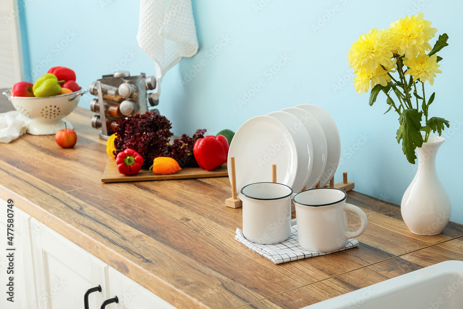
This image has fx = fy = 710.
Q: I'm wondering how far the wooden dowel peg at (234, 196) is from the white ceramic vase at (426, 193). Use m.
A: Around 0.39 m.
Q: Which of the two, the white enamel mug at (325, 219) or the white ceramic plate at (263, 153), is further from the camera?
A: The white ceramic plate is further.
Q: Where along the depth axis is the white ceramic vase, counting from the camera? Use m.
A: 1.24 m.
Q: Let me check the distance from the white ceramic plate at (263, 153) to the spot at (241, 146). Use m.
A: Roughly 0.05 m in a straight line.
